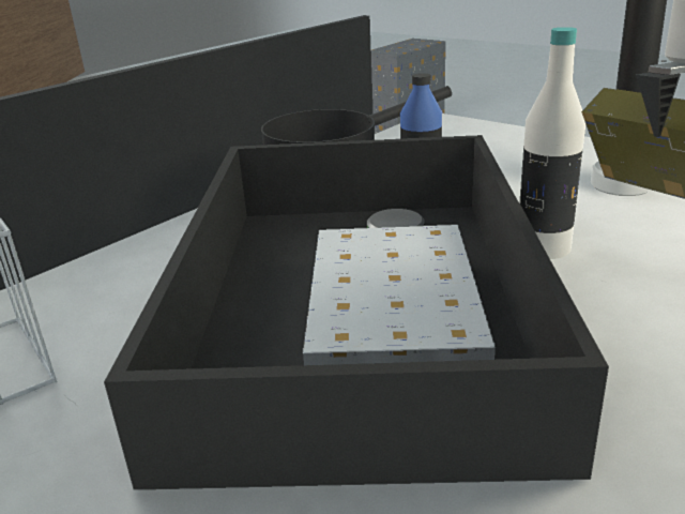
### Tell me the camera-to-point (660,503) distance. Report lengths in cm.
54.5 centimeters

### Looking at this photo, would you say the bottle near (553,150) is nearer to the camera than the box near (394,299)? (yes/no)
no

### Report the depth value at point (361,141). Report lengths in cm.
105.1 centimeters

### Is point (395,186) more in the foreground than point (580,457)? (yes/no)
no

